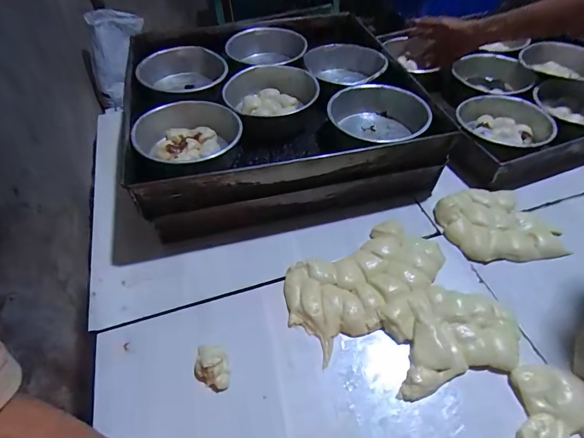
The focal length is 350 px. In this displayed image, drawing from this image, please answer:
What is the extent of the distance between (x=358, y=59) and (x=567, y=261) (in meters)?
0.509

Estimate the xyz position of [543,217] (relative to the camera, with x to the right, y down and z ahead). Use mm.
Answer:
(381, -2, 537)

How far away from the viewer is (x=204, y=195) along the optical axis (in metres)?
0.470

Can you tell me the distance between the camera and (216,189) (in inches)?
18.36

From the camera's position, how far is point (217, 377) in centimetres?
38.6

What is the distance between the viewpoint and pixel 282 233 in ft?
1.747

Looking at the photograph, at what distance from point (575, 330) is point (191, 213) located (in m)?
0.506

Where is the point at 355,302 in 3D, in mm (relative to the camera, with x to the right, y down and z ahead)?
(79, 105, 441)

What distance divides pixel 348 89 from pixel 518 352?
45.6cm

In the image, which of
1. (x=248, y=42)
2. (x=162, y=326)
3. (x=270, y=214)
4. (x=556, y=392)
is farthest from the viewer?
(x=248, y=42)

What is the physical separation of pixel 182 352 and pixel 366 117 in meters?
0.487

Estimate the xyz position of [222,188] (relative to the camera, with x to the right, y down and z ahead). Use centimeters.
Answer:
(-9.2, -4.0, 46.8)

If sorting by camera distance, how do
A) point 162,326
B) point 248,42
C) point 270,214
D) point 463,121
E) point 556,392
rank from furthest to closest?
point 248,42
point 463,121
point 270,214
point 162,326
point 556,392

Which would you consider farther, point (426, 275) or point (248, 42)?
point (248, 42)

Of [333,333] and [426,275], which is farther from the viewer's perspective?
[426,275]

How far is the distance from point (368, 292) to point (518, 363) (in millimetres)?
180

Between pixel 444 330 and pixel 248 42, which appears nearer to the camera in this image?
pixel 444 330

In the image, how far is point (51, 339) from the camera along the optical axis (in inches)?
35.87

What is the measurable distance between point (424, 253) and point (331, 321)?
0.165 meters

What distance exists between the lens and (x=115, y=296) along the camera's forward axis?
0.480 metres

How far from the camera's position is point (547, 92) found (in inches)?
27.20

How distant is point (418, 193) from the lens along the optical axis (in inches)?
22.83

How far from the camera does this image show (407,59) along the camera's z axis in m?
0.843
